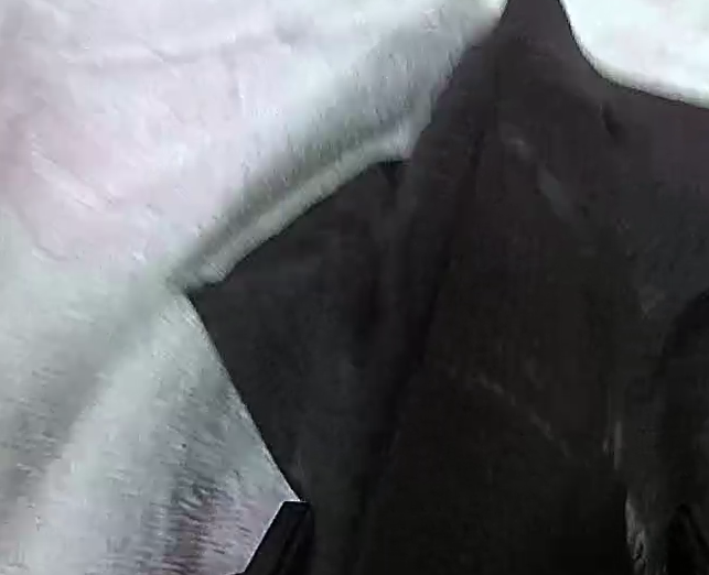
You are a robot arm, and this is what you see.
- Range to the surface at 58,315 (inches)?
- 5.6 in
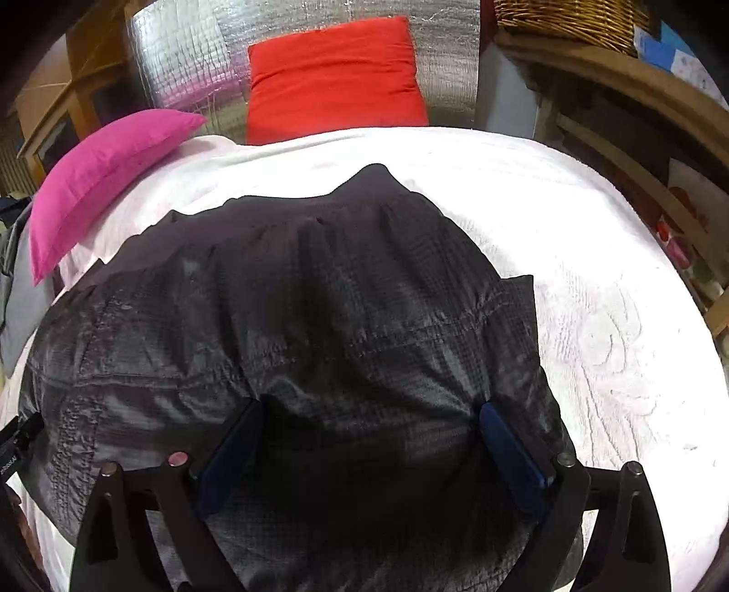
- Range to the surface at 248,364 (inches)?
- 4.6 in
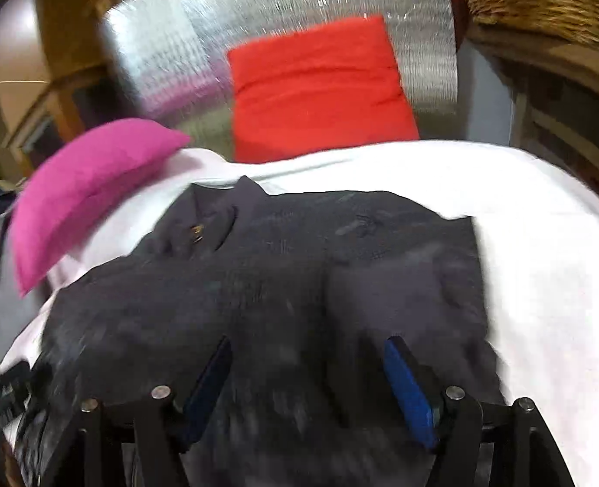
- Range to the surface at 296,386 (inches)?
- 4.8 in
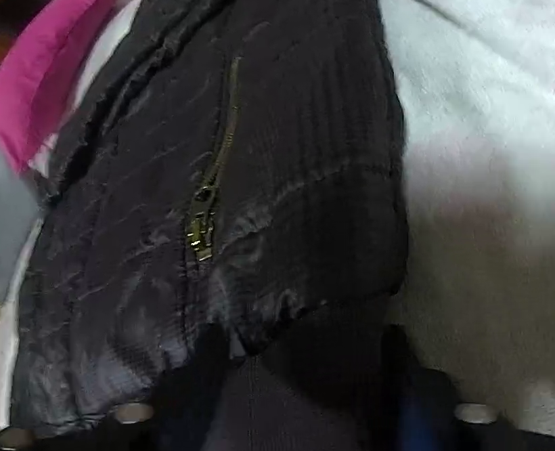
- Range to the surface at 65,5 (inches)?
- 22.9 in
